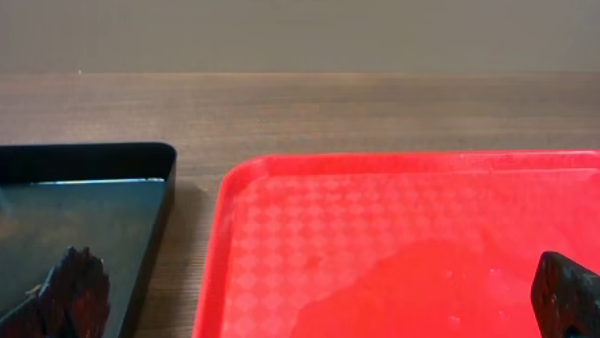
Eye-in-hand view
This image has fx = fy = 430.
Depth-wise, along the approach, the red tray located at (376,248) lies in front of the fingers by 7 inches.
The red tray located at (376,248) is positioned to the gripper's right.
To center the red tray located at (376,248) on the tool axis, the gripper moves 2 inches to the right and 6 inches down.
